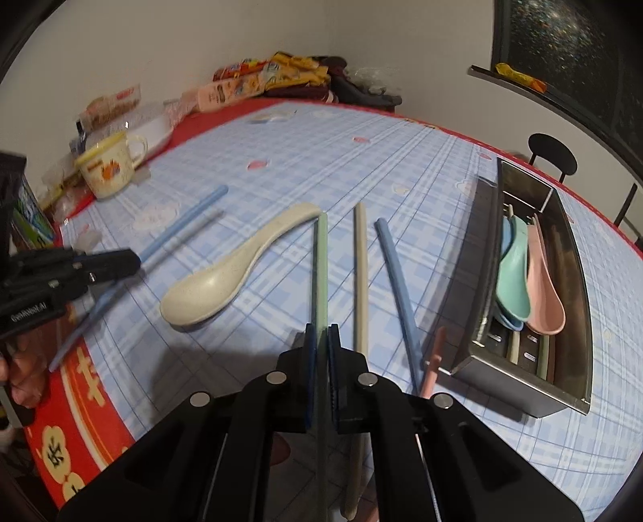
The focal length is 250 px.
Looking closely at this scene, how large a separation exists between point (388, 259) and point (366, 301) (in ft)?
0.133

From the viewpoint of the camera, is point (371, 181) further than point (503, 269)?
Yes

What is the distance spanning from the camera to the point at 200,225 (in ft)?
0.686

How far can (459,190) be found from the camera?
24.5 centimetres

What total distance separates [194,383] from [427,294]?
0.513 feet

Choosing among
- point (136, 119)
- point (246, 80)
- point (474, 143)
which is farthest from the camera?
point (246, 80)

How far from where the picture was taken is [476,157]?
12.68 inches

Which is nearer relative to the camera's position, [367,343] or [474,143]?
[367,343]

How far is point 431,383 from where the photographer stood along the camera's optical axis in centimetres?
11.1

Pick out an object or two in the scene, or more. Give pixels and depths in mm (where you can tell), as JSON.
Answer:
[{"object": "cream spoon", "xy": [225, 277], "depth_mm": 152}, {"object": "mint spoon", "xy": [512, 281], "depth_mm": 133}, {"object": "pink chopstick", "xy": [432, 361], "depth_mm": 120}, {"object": "beige chopstick", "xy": [360, 272], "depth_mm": 167}, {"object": "steel utensil tray", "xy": [578, 361]}, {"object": "pink spoon", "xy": [543, 289]}]

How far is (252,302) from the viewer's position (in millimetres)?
155

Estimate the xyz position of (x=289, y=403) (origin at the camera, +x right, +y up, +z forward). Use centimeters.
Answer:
(-1.0, -4.4, 7.1)

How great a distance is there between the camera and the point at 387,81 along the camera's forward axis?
78.2cm

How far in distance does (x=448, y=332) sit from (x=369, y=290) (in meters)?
0.059

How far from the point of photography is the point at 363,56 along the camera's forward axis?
89.2 cm

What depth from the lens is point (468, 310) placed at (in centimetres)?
14.4

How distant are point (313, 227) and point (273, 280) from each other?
0.061 meters

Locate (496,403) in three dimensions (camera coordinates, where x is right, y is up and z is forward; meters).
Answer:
(0.104, -0.080, 0.101)
